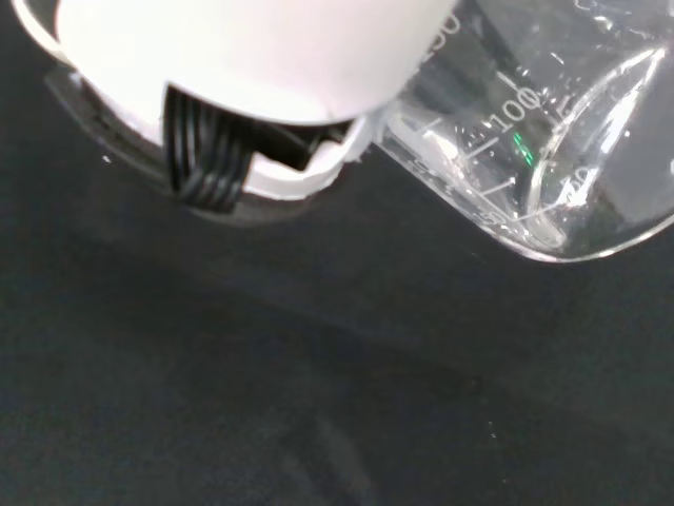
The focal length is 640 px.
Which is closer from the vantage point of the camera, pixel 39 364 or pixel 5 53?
pixel 39 364

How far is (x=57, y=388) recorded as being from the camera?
0.24 m

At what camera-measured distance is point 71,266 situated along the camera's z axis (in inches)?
9.74

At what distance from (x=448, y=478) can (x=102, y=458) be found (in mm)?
125

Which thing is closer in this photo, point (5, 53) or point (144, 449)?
point (144, 449)

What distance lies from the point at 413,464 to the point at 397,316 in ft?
0.18

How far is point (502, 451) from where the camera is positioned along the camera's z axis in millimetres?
240

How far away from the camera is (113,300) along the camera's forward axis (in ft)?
0.80

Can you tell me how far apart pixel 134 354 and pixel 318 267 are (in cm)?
7.6

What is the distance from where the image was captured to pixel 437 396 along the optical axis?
24.3 centimetres

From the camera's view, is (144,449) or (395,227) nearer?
(144,449)

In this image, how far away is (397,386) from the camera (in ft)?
0.80

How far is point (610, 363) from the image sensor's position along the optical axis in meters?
0.25

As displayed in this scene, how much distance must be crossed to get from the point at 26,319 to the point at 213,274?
0.07m

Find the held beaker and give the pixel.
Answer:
[549, 149]

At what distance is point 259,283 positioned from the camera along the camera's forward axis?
250mm

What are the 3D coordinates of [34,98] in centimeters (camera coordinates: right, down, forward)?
(-12.3, -6.3, 26.2)

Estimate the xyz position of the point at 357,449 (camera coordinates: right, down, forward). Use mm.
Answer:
(6, 72, 237)
